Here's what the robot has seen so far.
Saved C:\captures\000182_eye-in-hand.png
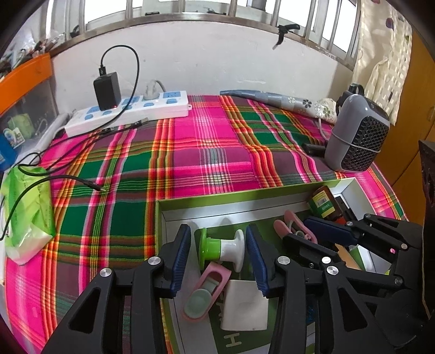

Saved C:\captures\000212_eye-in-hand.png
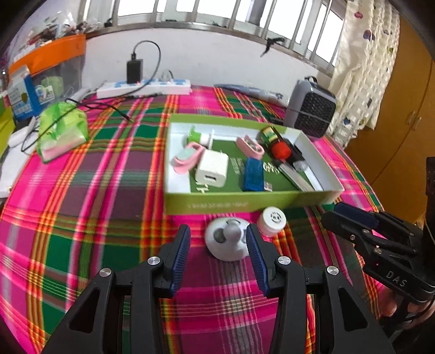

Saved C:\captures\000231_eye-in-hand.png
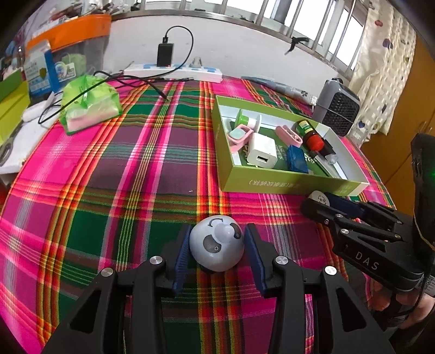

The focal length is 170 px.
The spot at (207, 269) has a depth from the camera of 0.11 m.
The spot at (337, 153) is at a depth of 0.26 m.
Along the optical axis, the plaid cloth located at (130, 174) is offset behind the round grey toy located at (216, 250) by 0.05 m.
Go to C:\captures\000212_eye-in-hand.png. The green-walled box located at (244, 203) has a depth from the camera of 0.16 m.
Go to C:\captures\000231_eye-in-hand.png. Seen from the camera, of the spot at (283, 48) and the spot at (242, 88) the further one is the spot at (283, 48).
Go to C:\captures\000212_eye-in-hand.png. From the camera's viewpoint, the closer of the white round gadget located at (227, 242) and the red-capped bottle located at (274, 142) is the white round gadget.
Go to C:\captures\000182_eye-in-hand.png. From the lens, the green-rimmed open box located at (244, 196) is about 0.14 m away.
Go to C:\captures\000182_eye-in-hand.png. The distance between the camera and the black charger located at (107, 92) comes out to 0.21 m.
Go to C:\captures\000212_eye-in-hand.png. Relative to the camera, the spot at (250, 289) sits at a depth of 0.12 m.
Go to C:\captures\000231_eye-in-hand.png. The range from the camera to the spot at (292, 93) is 0.43 m.
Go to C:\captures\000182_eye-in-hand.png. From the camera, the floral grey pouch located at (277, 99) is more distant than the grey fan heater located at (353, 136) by 0.16 m.
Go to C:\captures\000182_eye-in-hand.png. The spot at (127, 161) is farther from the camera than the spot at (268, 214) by 0.03 m.
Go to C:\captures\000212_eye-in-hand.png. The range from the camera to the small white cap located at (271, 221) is 0.16 m.
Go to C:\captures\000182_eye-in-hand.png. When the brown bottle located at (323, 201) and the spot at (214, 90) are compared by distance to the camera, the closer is the brown bottle located at (323, 201).
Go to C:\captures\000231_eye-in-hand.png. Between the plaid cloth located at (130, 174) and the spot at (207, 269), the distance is 0.11 m.
